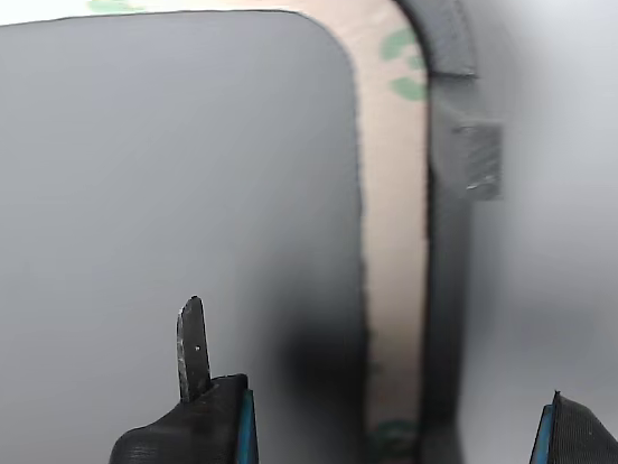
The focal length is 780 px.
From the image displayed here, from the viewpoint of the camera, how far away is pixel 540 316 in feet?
0.663

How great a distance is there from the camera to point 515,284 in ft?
0.649

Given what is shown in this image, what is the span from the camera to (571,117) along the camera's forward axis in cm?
17.3

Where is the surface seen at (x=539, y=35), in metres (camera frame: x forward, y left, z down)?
(0.164, -0.052, -0.045)

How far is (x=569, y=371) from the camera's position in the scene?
212 mm

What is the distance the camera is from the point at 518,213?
0.187 meters

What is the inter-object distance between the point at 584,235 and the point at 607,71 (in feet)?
0.148

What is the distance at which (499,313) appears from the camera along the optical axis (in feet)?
0.665

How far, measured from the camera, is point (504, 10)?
162 millimetres

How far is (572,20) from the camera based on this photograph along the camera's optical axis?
161 millimetres

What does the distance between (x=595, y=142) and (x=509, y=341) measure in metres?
0.063

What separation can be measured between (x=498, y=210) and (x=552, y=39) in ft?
0.151

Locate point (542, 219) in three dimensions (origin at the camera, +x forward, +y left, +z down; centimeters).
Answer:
(18.7, -5.9, -0.3)

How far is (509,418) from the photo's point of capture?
222mm

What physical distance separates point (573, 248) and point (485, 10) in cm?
6.8

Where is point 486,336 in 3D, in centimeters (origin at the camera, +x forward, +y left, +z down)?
(20.7, -4.9, 2.9)

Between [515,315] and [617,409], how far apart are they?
5.4cm
